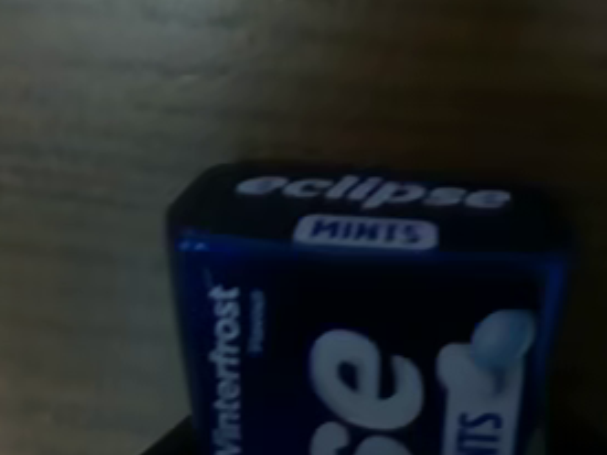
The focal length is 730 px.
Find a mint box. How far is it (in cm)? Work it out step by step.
Position in the image: (367, 372)
Edges: (188, 375), (546, 375)
Apparent size = 546 − 188 = 358 px
Physical size ≈ 3.4 cm
Distance from the camera = focal length × physical size ÷ apparent size = 730 × 3.4 ÷ 358 = 6.9 cm
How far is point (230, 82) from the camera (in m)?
0.082
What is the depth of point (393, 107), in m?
0.082
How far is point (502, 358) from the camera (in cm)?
6.7
